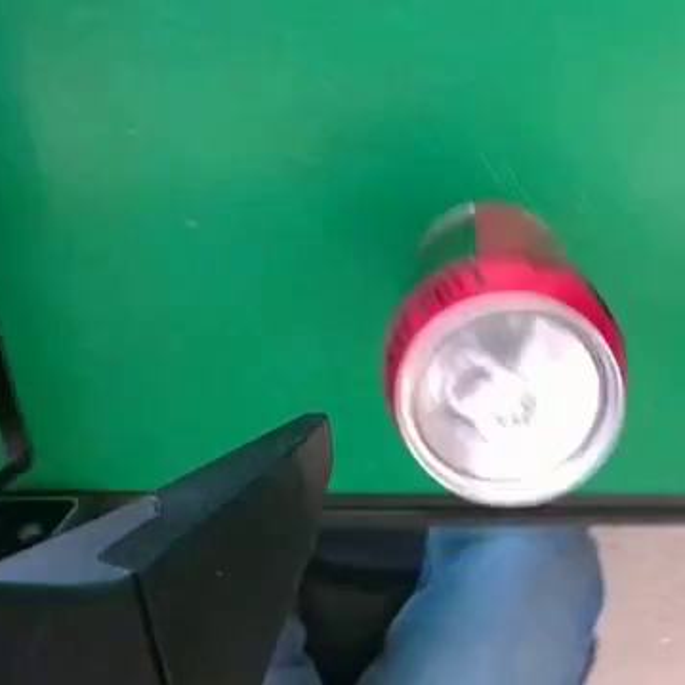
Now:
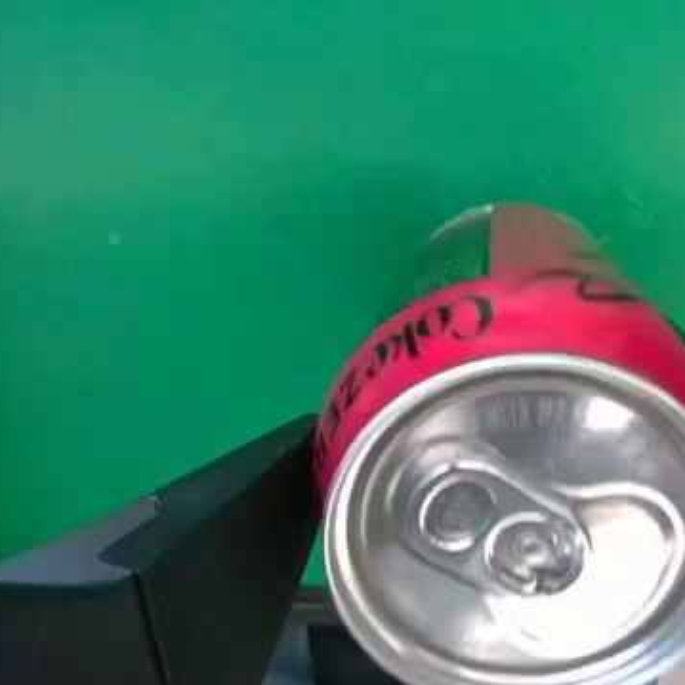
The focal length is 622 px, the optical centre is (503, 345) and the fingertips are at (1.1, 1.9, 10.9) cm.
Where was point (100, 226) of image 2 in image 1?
[168, 204]
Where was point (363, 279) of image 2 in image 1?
[371, 248]
